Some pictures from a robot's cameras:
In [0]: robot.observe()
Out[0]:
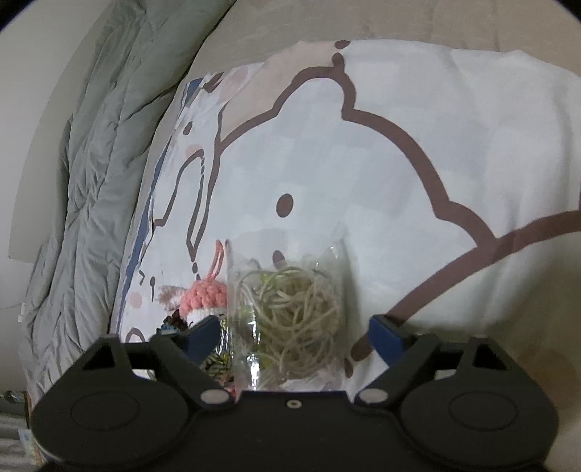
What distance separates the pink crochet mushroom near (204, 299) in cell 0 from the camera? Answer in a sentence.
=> The z-distance from the camera to the pink crochet mushroom near (204, 299) in cell 0 is 20.5 cm.
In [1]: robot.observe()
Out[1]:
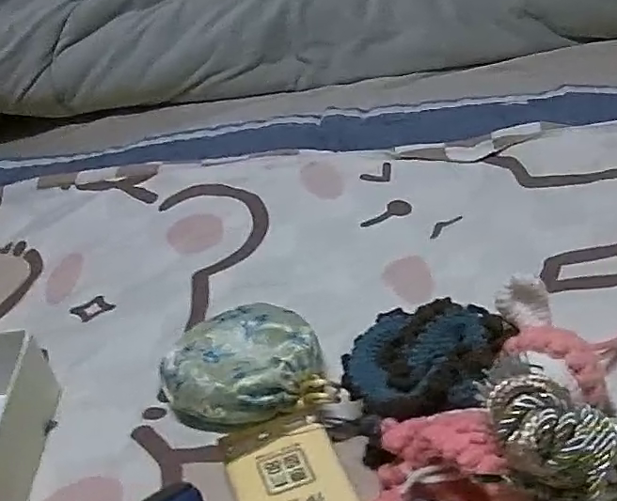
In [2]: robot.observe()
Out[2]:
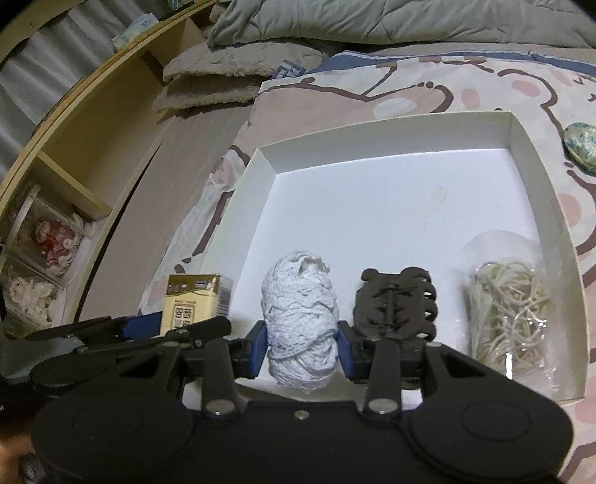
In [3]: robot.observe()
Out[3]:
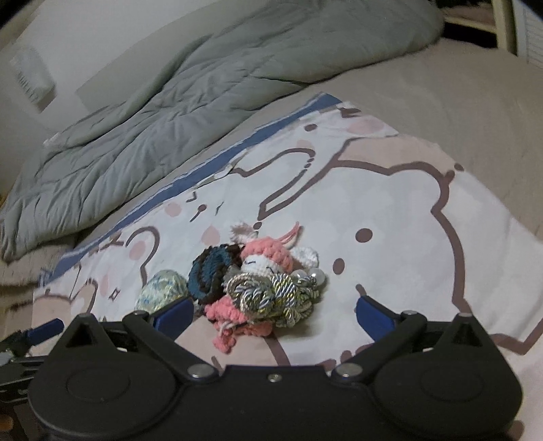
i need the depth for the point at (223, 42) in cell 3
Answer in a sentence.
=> As far as I can tell, the point at (223, 42) in cell 3 is 68.3 cm from the camera.
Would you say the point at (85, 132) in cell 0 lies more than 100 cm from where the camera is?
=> nope
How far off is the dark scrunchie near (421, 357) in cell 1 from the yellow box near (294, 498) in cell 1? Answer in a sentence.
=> Measured in 3D, the distance from the yellow box near (294, 498) in cell 1 to the dark scrunchie near (421, 357) in cell 1 is 8.8 cm.
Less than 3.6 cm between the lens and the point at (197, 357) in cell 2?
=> nope
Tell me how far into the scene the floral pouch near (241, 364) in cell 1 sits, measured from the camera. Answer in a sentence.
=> The distance from the camera to the floral pouch near (241, 364) in cell 1 is 36.6 cm.
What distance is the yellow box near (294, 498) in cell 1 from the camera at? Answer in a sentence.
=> In camera coordinates, the yellow box near (294, 498) in cell 1 has a depth of 29.7 cm.
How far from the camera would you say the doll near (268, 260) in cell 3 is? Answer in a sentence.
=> Along the camera's viewing axis, the doll near (268, 260) in cell 3 is 24.6 cm out.
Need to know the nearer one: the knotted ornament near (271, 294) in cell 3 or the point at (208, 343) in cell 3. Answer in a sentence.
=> The knotted ornament near (271, 294) in cell 3 and the point at (208, 343) in cell 3 differ in depth, and the closer of them is the knotted ornament near (271, 294) in cell 3.
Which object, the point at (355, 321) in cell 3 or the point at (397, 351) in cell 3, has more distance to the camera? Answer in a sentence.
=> Between the point at (355, 321) in cell 3 and the point at (397, 351) in cell 3, the greater distance from the camera belongs to the point at (355, 321) in cell 3.
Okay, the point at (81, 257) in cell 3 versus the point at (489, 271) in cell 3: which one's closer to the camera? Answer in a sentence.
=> From the camera's viewpoint, the closer of the point at (81, 257) in cell 3 and the point at (489, 271) in cell 3 is the point at (489, 271) in cell 3.
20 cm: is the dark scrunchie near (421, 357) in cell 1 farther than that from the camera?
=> yep
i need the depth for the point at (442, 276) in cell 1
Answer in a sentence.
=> The range from the camera to the point at (442, 276) in cell 1 is 42.8 cm.
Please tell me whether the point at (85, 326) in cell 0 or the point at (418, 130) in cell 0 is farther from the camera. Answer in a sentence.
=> Looking at the point at (85, 326) in cell 0 and the point at (418, 130) in cell 0, the one further back is the point at (85, 326) in cell 0.
